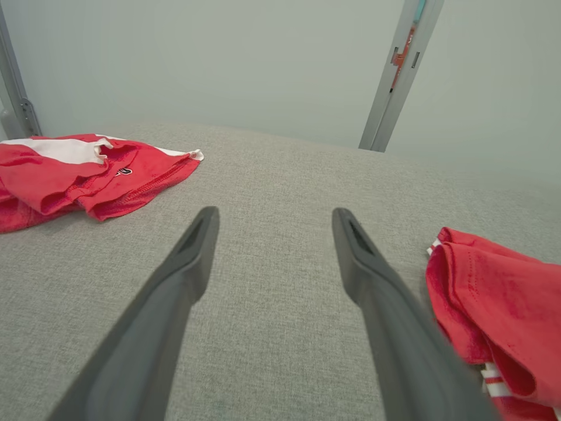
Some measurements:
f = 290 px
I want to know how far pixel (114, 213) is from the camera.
26.1cm
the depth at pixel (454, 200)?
36.9cm
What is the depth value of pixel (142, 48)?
68.0cm
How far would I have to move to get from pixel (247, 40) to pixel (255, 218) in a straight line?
56.1cm
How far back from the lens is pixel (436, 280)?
23.6cm
